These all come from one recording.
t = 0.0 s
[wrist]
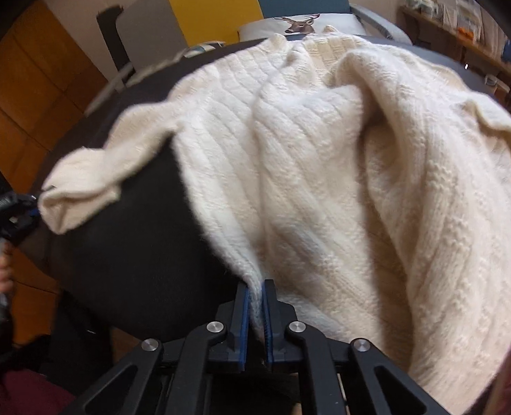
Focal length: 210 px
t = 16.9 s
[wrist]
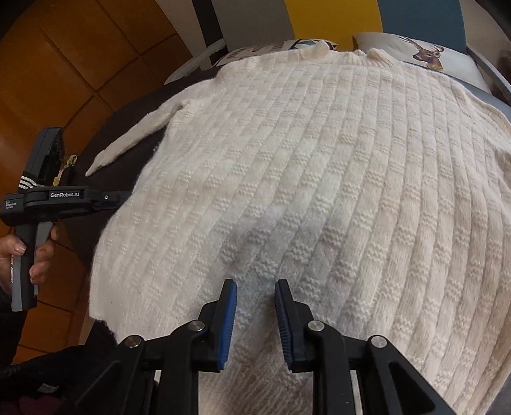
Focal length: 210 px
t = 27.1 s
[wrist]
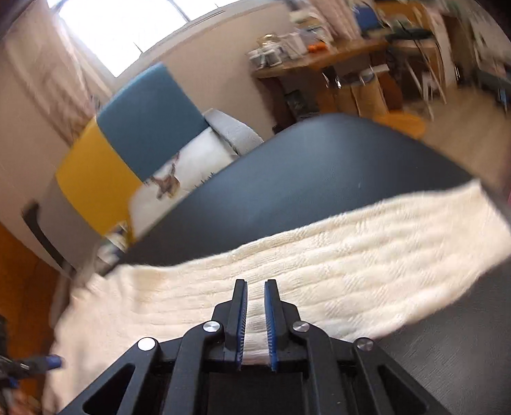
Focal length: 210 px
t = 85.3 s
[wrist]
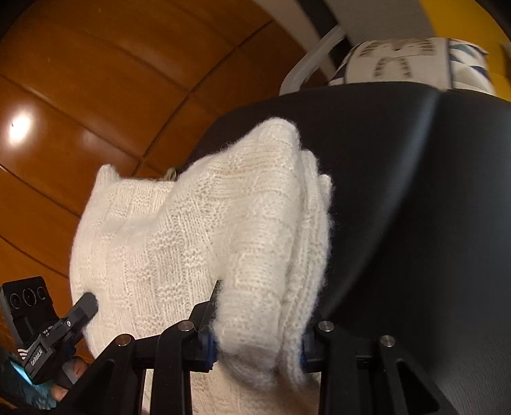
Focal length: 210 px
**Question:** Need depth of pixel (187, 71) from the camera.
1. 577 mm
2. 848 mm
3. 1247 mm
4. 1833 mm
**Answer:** 2

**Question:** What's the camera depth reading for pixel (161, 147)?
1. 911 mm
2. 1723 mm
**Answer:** 1

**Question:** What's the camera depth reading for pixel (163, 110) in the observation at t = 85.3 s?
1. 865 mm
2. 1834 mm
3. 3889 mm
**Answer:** 1

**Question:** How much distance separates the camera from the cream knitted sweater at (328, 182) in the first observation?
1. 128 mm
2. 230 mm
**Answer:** 1

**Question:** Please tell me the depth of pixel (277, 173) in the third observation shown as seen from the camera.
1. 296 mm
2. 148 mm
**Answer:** 1

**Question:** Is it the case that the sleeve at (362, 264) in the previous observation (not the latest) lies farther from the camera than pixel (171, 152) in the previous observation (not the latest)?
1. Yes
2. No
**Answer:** 2

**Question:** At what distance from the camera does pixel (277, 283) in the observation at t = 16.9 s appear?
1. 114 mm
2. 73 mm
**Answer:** 1

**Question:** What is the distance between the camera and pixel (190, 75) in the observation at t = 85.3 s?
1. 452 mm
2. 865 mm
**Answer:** 2

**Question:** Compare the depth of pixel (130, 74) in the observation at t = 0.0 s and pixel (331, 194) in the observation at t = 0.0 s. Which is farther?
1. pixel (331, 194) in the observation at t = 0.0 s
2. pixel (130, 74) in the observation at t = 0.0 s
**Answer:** 2

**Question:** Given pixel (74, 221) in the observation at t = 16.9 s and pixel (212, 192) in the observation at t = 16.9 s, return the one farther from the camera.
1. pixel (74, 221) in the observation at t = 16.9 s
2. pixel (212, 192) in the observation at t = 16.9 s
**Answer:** 1

